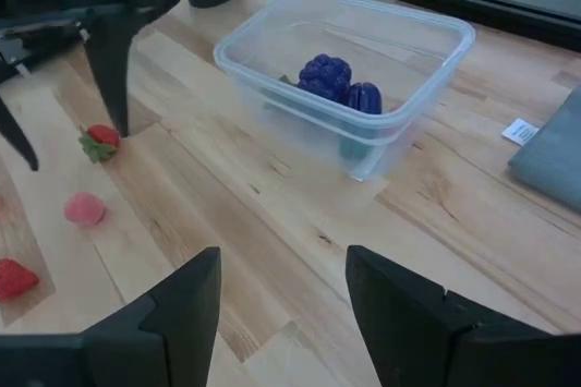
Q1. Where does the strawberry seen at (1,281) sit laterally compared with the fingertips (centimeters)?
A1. 21.0 cm to the left

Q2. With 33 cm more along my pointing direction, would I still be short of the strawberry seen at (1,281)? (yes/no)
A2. no

